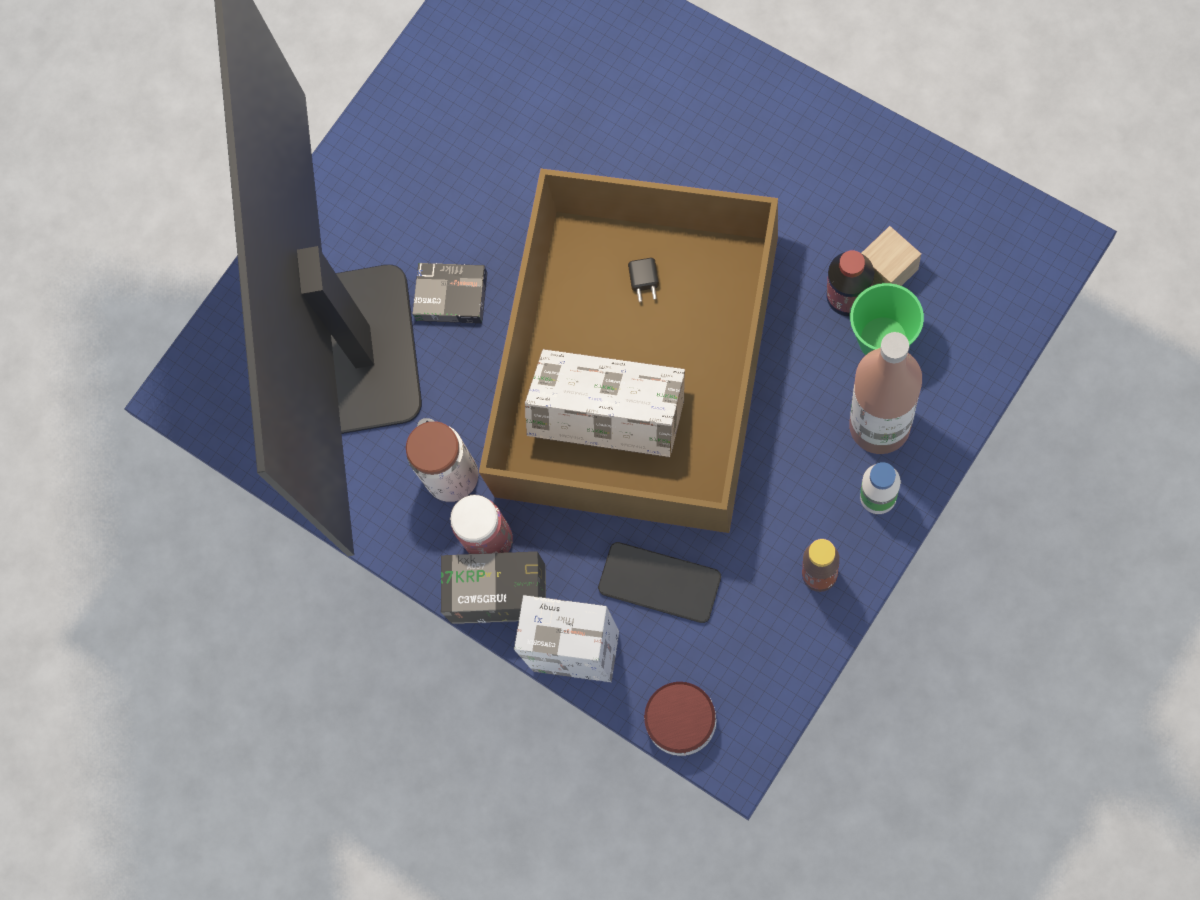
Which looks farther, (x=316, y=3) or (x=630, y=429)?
(x=316, y=3)

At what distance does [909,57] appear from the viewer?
3023 millimetres

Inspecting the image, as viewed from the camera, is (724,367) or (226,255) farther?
(226,255)

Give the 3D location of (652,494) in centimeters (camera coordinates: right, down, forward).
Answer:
(6.2, 5.3, 208.1)

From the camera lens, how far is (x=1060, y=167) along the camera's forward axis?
2941 millimetres

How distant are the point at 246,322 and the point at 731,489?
63.6 centimetres

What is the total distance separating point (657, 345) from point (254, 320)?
0.636m

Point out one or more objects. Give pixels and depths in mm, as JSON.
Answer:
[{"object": "box", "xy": [450, 293], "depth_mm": 2277}, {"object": "bottle", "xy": [885, 396], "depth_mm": 1996}]

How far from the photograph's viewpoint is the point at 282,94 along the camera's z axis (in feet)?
6.925

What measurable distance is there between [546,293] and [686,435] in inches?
10.51

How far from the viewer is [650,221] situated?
2294 mm

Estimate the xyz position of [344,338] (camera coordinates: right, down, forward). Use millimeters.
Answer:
(-315, -138, 2174)

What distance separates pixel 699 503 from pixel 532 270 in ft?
1.251

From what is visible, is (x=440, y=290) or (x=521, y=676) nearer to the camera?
(x=440, y=290)

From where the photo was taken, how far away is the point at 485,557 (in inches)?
83.63

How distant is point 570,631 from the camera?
2.001 metres

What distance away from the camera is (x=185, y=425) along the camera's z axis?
2292 mm

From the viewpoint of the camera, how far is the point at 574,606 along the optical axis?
6.589 ft
